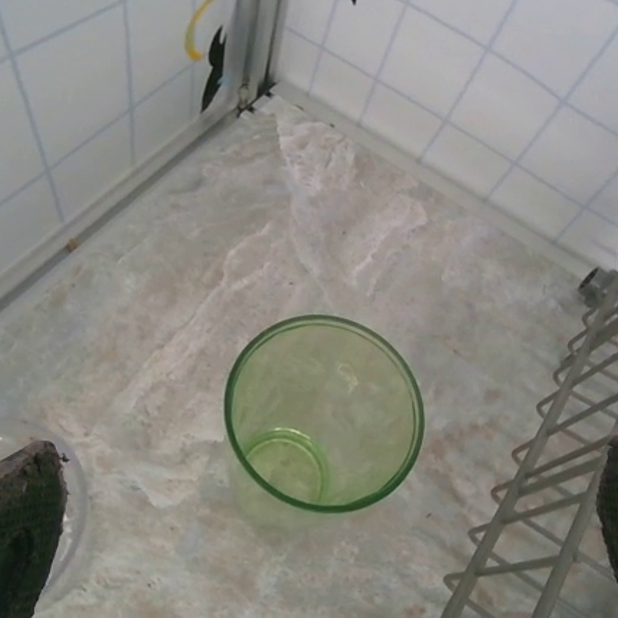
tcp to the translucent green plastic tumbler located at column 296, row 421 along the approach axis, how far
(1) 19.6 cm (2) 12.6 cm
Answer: 1
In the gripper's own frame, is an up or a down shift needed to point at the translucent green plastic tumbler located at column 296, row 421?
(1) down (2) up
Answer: 1
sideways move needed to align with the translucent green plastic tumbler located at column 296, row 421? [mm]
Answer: left by 20 mm
